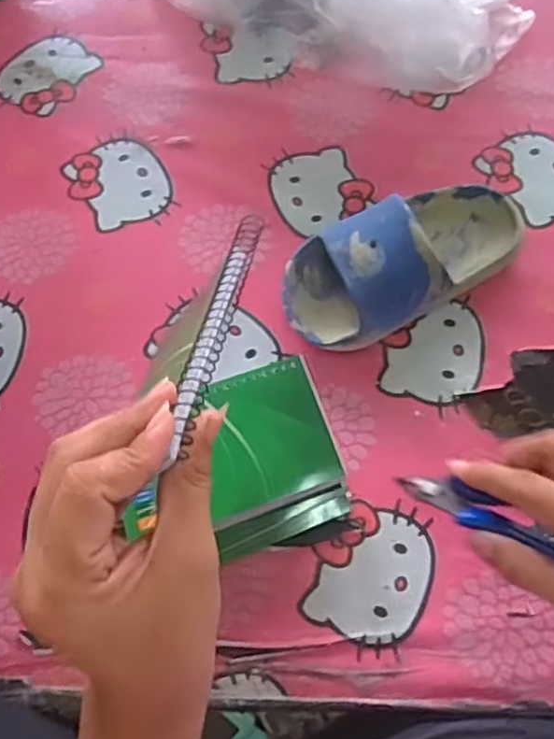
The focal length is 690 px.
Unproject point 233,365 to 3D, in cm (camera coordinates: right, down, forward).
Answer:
(-3.0, -0.3, 47.3)

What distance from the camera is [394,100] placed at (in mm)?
549

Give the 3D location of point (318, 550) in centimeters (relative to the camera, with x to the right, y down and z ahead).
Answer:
(2.5, 11.0, 43.5)

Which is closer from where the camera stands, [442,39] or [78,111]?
[442,39]

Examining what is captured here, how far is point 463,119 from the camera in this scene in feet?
1.780

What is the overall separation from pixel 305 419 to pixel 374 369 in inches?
2.99

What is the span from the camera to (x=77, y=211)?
0.515m

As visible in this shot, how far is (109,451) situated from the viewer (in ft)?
0.790

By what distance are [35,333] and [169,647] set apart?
0.971 feet

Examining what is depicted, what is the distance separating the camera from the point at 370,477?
1.474 feet

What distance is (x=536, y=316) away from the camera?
0.487 meters

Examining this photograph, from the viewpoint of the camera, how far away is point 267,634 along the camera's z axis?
1.377ft

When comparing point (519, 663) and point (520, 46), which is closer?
point (519, 663)

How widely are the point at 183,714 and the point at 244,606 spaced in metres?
0.160

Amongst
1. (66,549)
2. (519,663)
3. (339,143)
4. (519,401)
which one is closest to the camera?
(66,549)

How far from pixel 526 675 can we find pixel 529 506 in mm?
122

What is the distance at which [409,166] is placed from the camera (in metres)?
0.530

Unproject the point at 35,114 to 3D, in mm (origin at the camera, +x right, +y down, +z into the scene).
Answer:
(-199, -210, 544)

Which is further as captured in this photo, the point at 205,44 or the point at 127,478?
the point at 205,44

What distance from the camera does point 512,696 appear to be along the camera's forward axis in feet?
1.341

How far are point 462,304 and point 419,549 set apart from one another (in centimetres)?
17.1

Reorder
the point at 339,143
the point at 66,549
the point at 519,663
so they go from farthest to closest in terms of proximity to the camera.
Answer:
the point at 339,143
the point at 519,663
the point at 66,549

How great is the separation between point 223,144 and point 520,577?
14.55 inches
